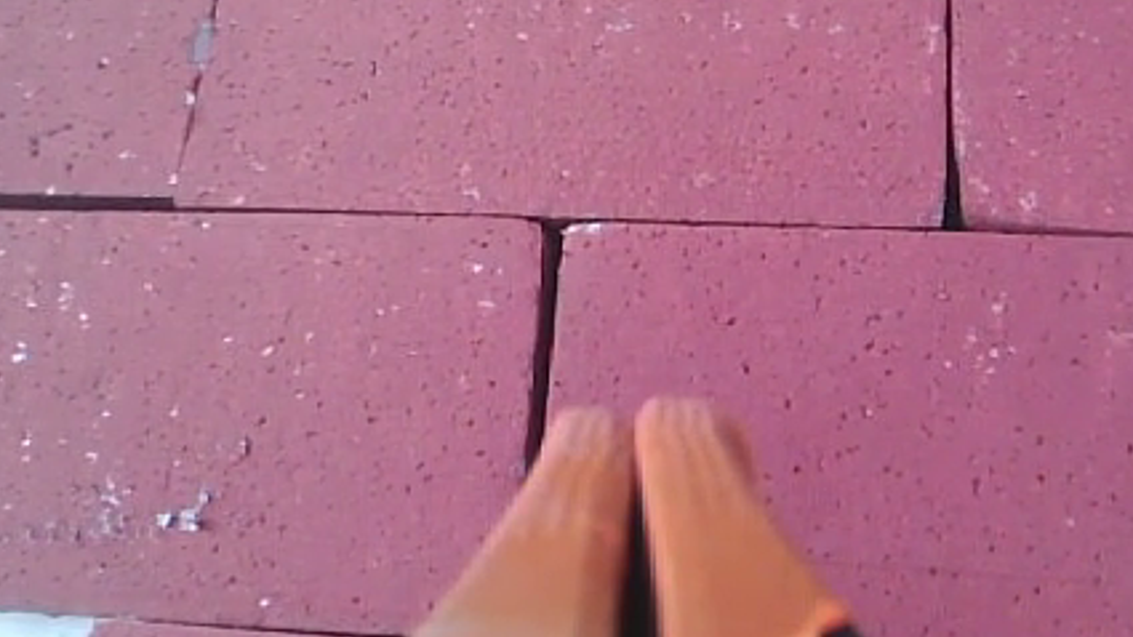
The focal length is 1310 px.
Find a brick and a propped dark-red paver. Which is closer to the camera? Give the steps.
Brick: at (1086, 465), depth ≈ 34.8 cm
Propped dark-red paver: at (251, 422), depth ≈ 39.0 cm
Compare the depths: 34.8 < 39.0
Closer: brick
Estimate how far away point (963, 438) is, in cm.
35.5
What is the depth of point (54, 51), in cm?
44.5
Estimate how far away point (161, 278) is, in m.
0.41
